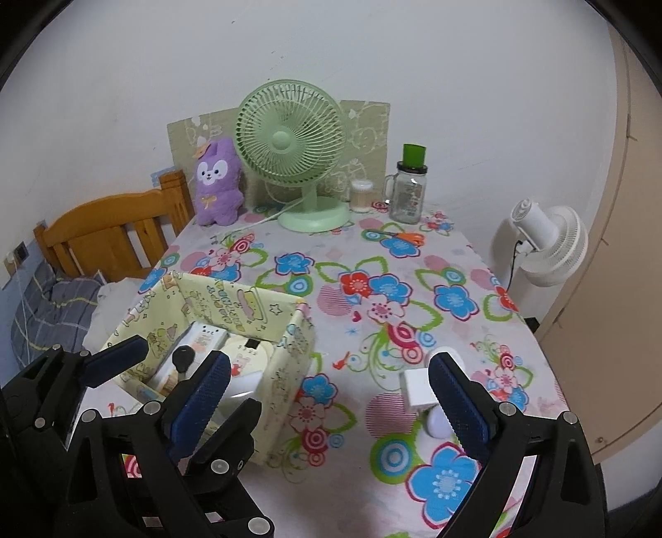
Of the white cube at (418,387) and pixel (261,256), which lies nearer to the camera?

the white cube at (418,387)

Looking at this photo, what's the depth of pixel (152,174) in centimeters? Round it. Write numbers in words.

fifty-eight centimetres

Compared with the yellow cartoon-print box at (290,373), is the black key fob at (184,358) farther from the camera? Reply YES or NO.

YES

